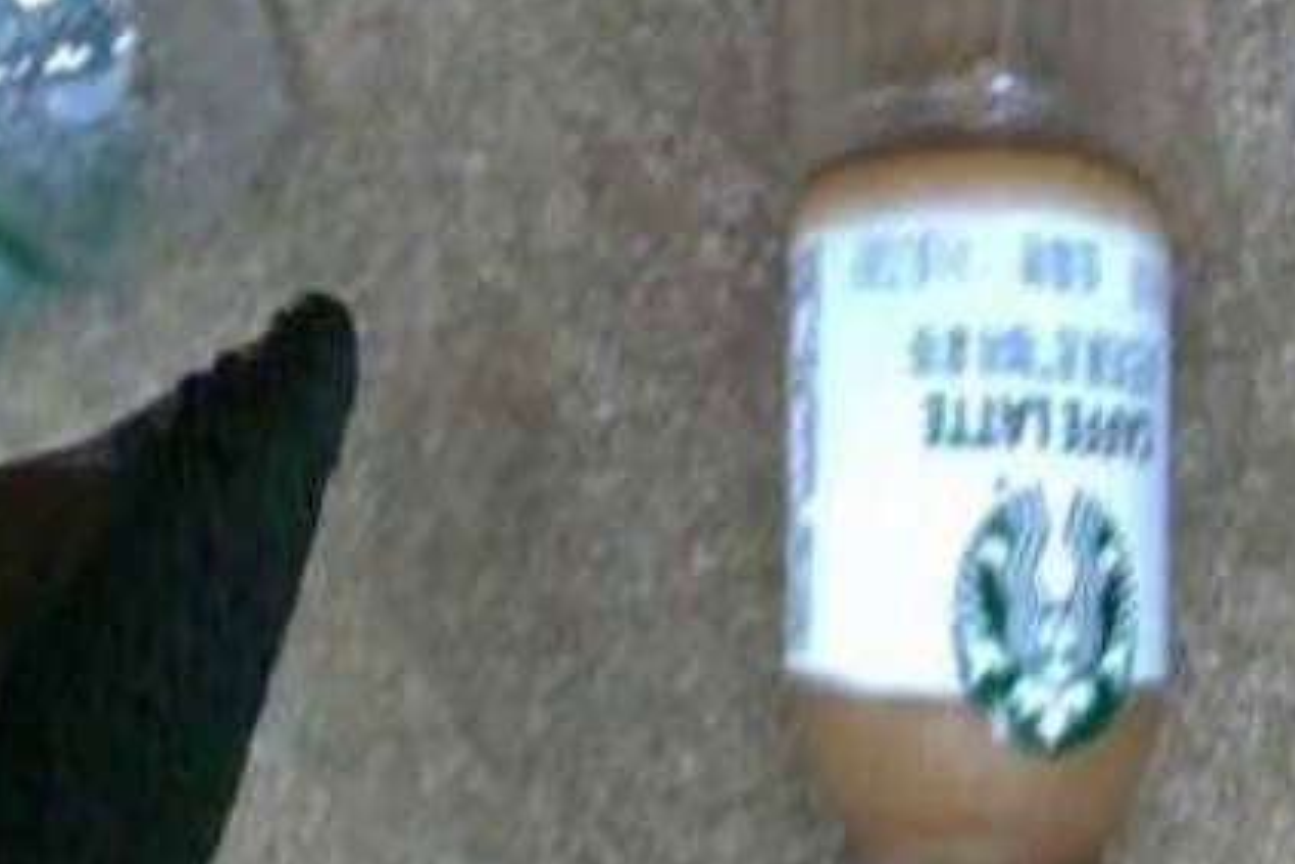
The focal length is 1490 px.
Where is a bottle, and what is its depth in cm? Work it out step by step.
Location: (984, 252)
Edge pixels: (791, 284), (1171, 284)
Apparent span = 1171 − 791 = 380 px
Actual span ≈ 5.0 cm
Distance from the camera = focal length × actual span ÷ apparent span = 1490 × 5.0 ÷ 380 = 19.6 cm
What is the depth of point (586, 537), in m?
0.234
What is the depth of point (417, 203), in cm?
24.0
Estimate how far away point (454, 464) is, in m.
0.235
